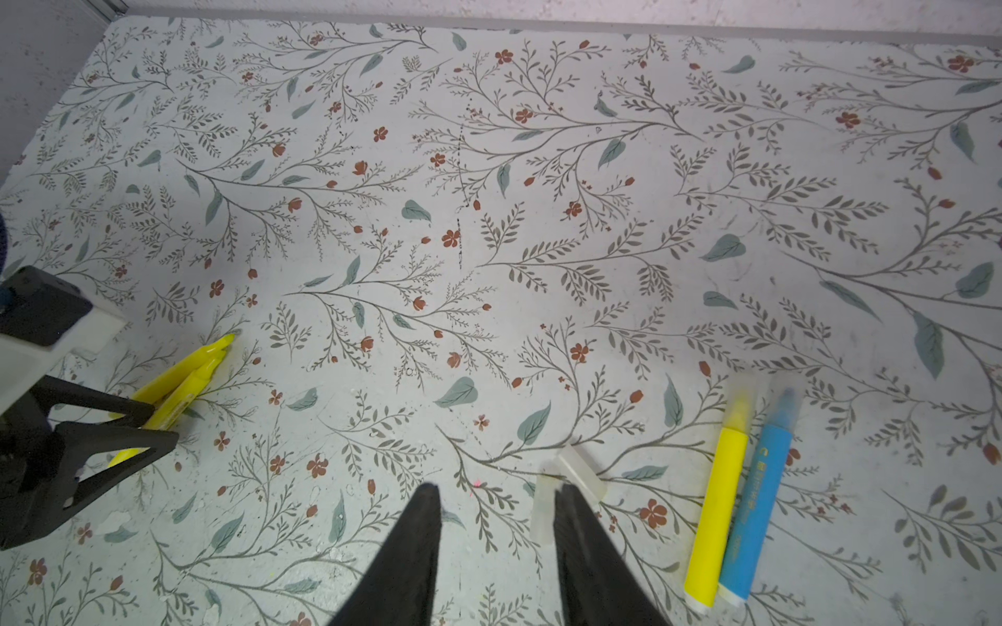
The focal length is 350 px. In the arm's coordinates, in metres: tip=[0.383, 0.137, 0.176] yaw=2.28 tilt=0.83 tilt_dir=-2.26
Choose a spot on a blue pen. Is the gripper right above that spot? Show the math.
Blue pen: at (749, 529)
Going straight down, the gripper lands at: (541, 469)
Error right in the image ≈ 0.123 m
Error up in the image ≈ -0.028 m
Image right, in the arm's axes = (cos(yaw), sin(yaw)) = (cos(2.28), sin(2.28)) = (-0.651, 0.759)
Image up, in the arm's axes = (-sin(yaw), cos(yaw)) = (-0.759, -0.651)
Move = error right × image right + error up × image up = 0.123 × (-0.651, 0.759) + (-0.028) × (-0.759, -0.651) = (-0.059, 0.112) m
Target = tip + move = (0.383, 0.137) + (-0.059, 0.112) = (0.324, 0.249) m
Length of the move = √((-0.059)² + 0.112²) = 0.127 m
Lined up (within 0.02 m)? 0.127 ≥ 0.02, so no
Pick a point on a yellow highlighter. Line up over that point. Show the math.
Yellow highlighter: at (725, 474)
Going straight down, the gripper lands at: (541, 469)
Error right in the image ≈ 0.114 m
Error up in the image ≈ 0.001 m
Image right, in the arm's axes = (cos(yaw), sin(yaw)) = (cos(2.28), sin(2.28)) = (-0.651, 0.759)
Image up, in the arm's axes = (-sin(yaw), cos(yaw)) = (-0.759, -0.651)
Move = error right × image right + error up × image up = 0.114 × (-0.651, 0.759) + 0.001 × (-0.759, -0.651) = (-0.075, 0.086) m
Target = tip + move = (0.383, 0.137) + (-0.075, 0.086) = (0.308, 0.223) m
Length of the move = √((-0.075)² + 0.086²) = 0.114 m
Lined up already (within 0.02 m)? 0.114 ≥ 0.02, so no
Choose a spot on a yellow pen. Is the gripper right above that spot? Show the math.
Yellow pen: at (196, 381)
Going straight down, the gripper lands at: (541, 469)
Error right in the image ≈ -0.296 m
Error up in the image ≈ 0.060 m
Image right, in the arm's axes = (cos(yaw), sin(yaw)) = (cos(2.28), sin(2.28)) = (-0.651, 0.759)
Image up, in the arm's axes = (-sin(yaw), cos(yaw)) = (-0.759, -0.651)
Move = error right × image right + error up × image up = -0.296 × (-0.651, 0.759) + 0.060 × (-0.759, -0.651) = (0.147, -0.264) m
Target = tip + move = (0.383, 0.137) + (0.147, -0.264) = (0.530, -0.127) m
Length of the move = √(0.147² + (-0.264)²) = 0.302 m
Lined up (within 0.02 m)? 0.302 ≥ 0.02, so no
